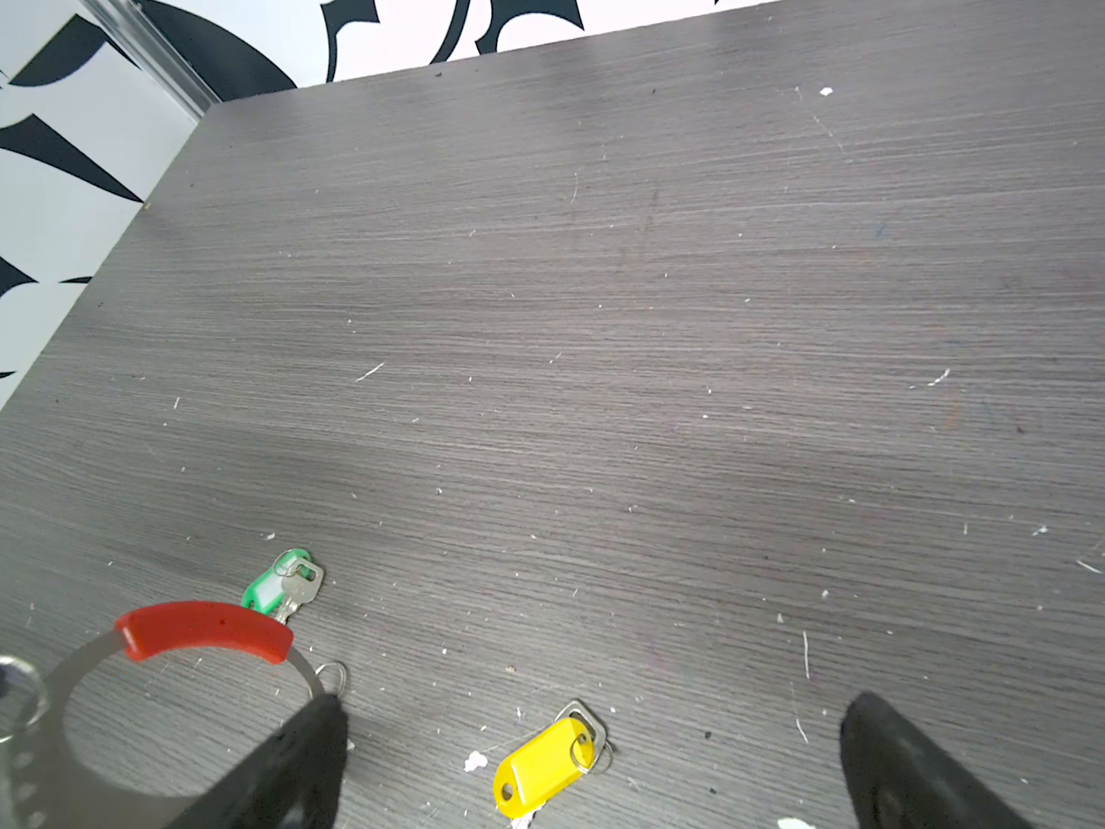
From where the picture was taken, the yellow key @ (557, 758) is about 8.7 inches away.
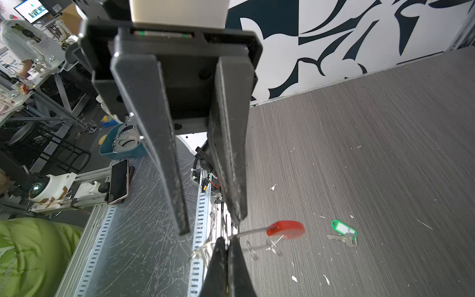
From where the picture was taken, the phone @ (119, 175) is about 25.7 inches away.
